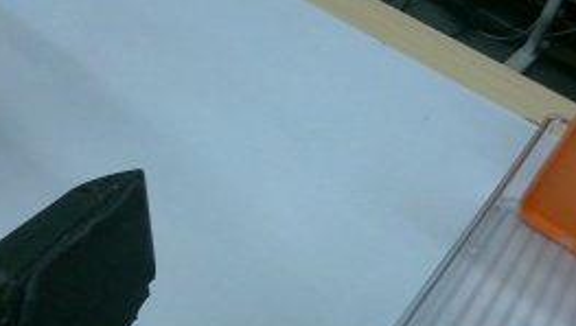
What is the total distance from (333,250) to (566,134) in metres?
0.146

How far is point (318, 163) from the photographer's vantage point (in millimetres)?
314

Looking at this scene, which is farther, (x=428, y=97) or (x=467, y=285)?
(x=428, y=97)

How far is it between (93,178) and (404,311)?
0.194 meters

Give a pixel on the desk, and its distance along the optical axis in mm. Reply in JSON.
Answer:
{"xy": [404, 18], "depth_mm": 494}

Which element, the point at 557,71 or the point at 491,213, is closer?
the point at 491,213

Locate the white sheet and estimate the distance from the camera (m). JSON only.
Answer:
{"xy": [206, 112], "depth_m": 0.337}

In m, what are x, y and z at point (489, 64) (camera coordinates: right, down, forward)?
(0.198, -0.097, 0.447)

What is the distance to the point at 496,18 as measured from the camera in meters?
1.762

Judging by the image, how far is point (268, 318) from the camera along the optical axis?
0.240 meters

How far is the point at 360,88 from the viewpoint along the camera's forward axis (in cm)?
37.1

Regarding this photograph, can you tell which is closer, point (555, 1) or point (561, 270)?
point (561, 270)

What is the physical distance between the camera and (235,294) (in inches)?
9.77

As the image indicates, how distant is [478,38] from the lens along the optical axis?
165.8 cm

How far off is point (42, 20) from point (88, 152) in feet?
0.500

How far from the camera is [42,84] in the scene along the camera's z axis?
0.342 metres

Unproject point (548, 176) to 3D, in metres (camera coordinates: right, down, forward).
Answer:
(0.157, 0.008, 0.271)

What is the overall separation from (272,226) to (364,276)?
0.060m

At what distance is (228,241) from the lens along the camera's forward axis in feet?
0.883
